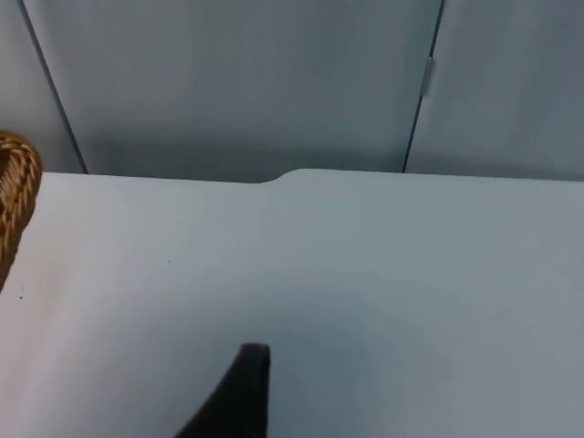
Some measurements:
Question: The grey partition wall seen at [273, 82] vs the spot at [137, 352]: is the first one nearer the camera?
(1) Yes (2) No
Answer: (2) No

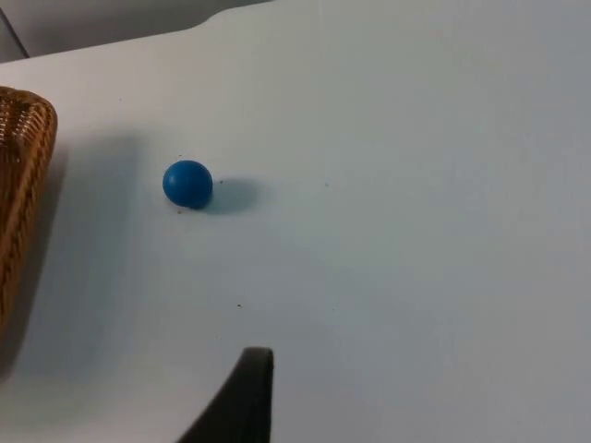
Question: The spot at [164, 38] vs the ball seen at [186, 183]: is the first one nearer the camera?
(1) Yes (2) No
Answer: (2) No

